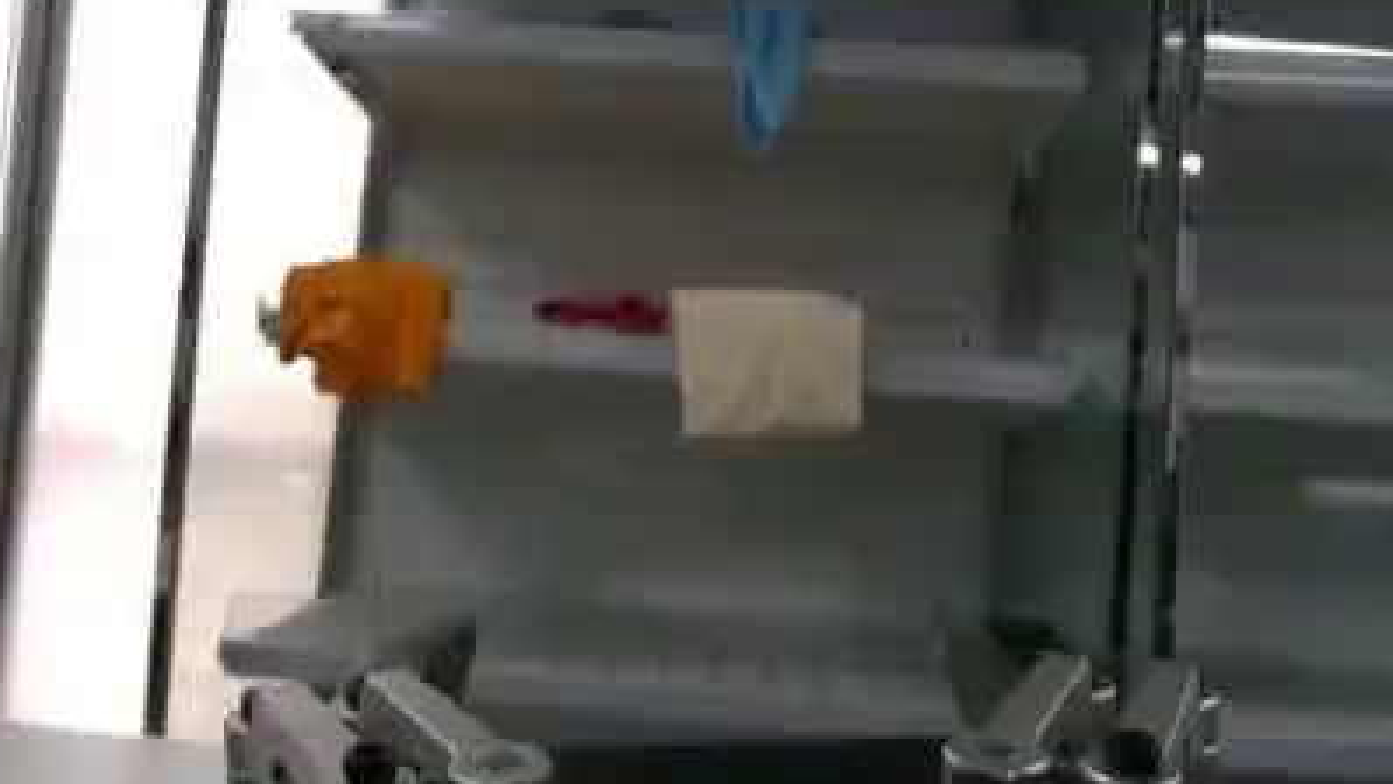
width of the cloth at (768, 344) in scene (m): 0.2
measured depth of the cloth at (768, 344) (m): 1.2
